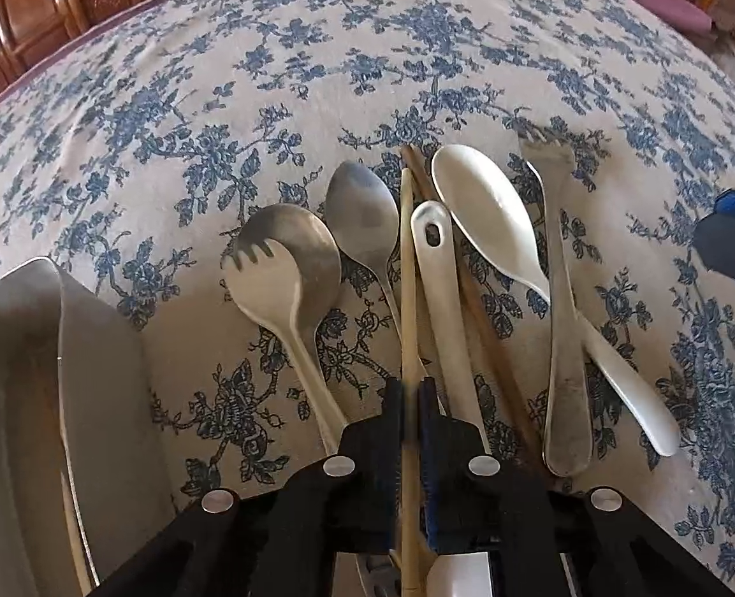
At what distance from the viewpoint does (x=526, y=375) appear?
13.3cm

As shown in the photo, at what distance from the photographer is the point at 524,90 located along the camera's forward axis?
0.204 meters

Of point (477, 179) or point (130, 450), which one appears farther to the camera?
point (477, 179)

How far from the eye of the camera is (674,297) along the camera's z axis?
13.9 centimetres

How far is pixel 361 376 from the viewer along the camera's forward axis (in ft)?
0.455

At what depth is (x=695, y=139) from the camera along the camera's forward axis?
184mm

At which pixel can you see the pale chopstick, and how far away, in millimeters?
[408,305], 141 millimeters

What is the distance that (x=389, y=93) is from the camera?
20.6 cm

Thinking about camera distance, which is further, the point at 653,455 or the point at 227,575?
the point at 653,455

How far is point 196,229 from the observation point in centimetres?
17.3

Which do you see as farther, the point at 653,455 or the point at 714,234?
the point at 653,455

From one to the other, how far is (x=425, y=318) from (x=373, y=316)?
0.019m

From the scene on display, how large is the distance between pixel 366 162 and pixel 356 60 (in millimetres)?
101

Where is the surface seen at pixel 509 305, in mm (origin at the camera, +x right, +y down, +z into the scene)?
(55, 3, 145)

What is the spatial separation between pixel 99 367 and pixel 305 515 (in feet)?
0.303

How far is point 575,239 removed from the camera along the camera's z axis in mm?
156

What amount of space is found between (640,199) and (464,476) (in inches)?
6.89

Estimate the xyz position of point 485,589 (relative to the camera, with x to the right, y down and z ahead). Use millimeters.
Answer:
(30, 82, 84)
